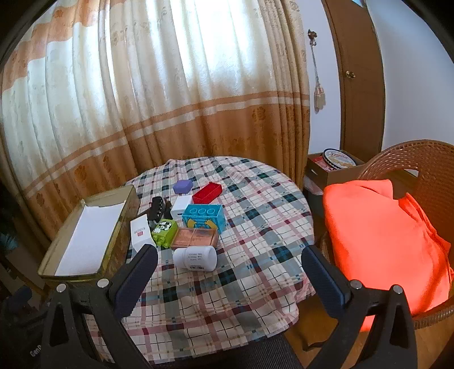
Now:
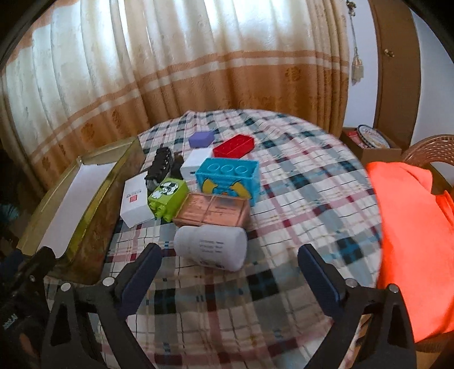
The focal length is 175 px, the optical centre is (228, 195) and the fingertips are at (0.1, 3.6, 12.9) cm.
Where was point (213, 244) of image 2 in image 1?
[196, 255]
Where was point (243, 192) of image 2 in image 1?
[213, 225]
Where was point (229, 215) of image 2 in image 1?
[205, 240]
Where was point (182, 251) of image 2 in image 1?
[178, 262]
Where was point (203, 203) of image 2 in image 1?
[188, 234]
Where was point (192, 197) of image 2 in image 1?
[181, 230]
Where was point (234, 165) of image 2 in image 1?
[206, 208]
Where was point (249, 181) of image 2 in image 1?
[216, 218]
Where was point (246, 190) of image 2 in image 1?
[214, 224]
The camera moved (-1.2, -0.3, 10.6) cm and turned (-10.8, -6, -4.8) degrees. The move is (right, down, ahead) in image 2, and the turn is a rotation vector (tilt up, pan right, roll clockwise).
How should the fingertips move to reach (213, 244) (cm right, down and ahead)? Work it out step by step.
Same point in image 1: (196, 255)
Lens distortion: too large to triangulate
Estimated depth ≈ 12.3 cm
Right of the camera = (x - centre x) · depth / focal length = (213 - 228) · 12.3 / 175 = -1.1 cm
Down from the camera = (y - centre y) · depth / focal length = (244 - 195) · 12.3 / 175 = 3.4 cm
Offset = (right, down, depth) - fingertips = (-1.1, 3.4, 12.3) - (0.1, 3.6, 12.9) = (-1.2, -0.2, -0.6) cm
Is that point where the fingertips would close? yes
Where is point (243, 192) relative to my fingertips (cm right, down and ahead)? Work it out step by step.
Same point in image 1: (213, 225)
Lens distortion: small
With the camera's turn undone = (213, 225) rotated by (10.8, 6, 4.8) degrees = (230, 191)
Disparity in x = 230 - 243 = -13 px
Pixels from centre = 230 - 228 = 2 px
Depth = (focal length · move right - pixels from centre · move ahead) / disparity = (175 · (-1.2) - 2 · 10.6) / (-13) = (-210 - 21.2) / (-13) = -231.2 / (-13) = 17.8 cm
Right of the camera = (x - centre x) · depth / focal length = (243 - 228) · 17.8 / 175 = 1.5 cm
Down from the camera = (y - centre y) · depth / focal length = (192 - 195) · 17.8 / 175 = -0.3 cm
Offset = (right, down, depth) - fingertips = (1.5, -0.3, 17.8) - (0.1, 3.6, 12.9) = (1.4, -3.9, 4.9) cm
Is that point where the fingertips would close? no
